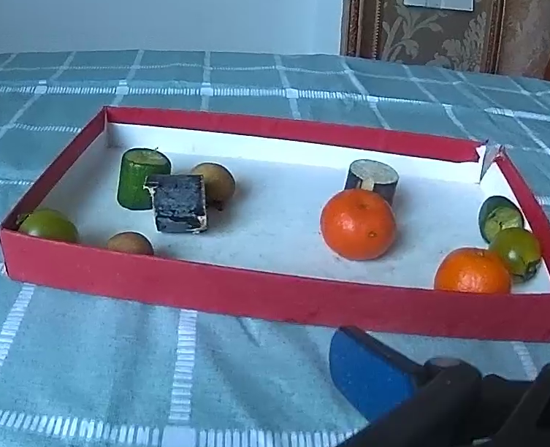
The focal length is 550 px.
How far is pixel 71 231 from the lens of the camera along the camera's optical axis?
277 mm

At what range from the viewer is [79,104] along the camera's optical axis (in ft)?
1.689

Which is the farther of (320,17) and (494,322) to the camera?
(320,17)

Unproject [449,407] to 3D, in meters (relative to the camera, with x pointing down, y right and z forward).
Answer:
(0.032, 0.032, 0.088)

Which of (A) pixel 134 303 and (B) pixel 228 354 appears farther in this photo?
(A) pixel 134 303

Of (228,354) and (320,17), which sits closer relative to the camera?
(228,354)

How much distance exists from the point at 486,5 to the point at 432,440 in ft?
3.695

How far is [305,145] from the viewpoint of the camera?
41.9 cm

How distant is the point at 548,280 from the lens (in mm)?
298

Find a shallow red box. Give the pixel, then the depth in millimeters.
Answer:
(285, 299), 262 millimeters

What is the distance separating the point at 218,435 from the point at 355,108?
419 mm

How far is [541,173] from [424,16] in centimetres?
60.9

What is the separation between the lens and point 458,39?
1025 millimetres

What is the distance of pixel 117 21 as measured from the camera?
33.50 inches

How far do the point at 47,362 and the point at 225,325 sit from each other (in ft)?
0.292

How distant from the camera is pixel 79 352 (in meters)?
0.241

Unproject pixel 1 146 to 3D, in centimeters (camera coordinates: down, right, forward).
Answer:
(-6.4, -22.6, 41.0)

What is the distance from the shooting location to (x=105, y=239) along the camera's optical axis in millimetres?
314
